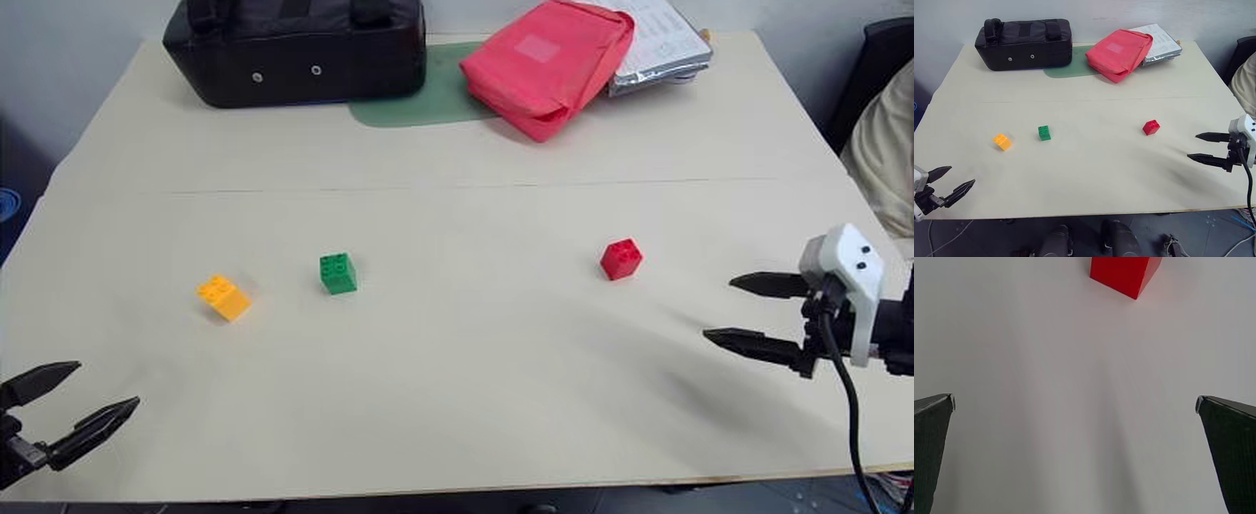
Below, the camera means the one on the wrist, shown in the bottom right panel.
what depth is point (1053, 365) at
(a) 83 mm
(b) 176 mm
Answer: b
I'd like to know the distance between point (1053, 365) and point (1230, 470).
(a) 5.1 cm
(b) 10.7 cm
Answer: b
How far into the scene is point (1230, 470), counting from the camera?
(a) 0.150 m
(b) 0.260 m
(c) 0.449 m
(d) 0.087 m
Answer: d
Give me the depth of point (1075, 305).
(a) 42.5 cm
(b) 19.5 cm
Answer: b
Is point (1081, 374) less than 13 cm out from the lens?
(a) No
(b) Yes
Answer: a
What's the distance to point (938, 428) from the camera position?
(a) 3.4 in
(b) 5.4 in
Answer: a
